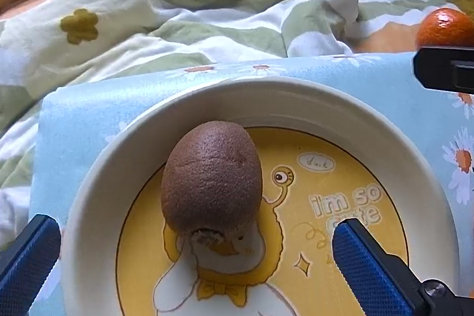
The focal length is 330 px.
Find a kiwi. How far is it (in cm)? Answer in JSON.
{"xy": [210, 190], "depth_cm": 14.0}
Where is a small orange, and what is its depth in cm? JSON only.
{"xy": [443, 26], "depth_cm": 10.9}
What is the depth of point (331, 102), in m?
0.180
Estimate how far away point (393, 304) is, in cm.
6.4
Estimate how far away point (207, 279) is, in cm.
15.1
